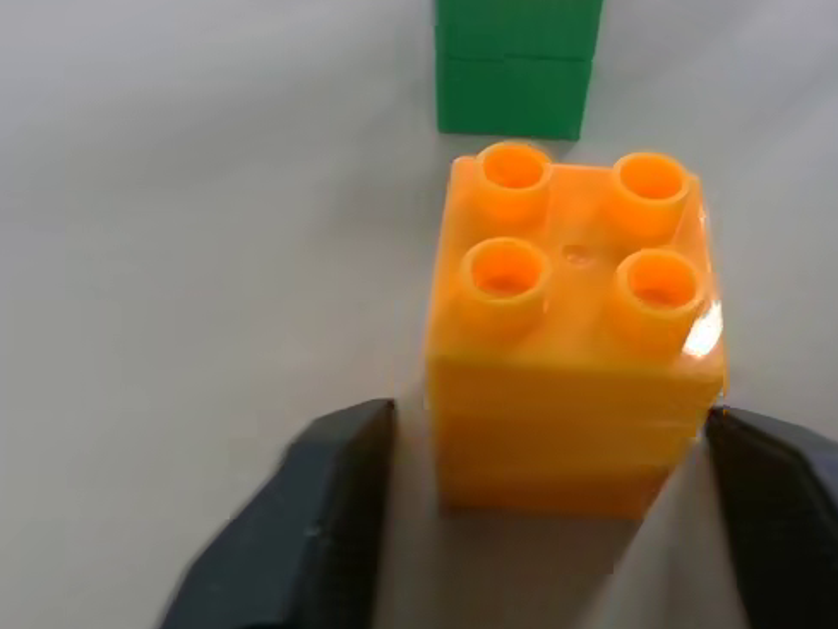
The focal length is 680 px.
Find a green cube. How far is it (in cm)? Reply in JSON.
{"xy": [521, 48], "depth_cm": 12.7}
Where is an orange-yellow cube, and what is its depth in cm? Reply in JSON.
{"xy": [573, 331], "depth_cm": 7.5}
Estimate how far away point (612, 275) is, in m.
0.080
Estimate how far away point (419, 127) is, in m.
0.143
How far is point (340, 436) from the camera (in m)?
0.084
